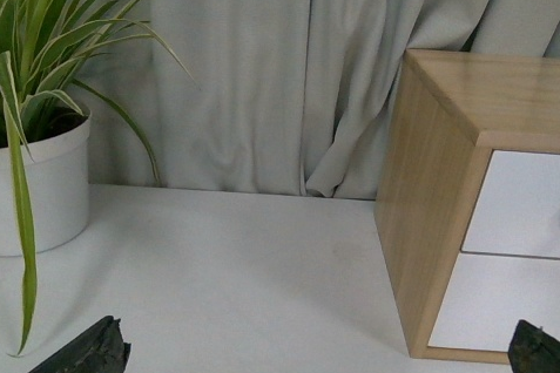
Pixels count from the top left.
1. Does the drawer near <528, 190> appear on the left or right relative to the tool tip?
right
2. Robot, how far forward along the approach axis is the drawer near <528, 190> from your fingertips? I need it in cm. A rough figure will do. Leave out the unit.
21
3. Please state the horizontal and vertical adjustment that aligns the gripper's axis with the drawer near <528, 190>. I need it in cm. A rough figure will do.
right: 16, down: 6
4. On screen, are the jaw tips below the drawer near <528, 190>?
yes
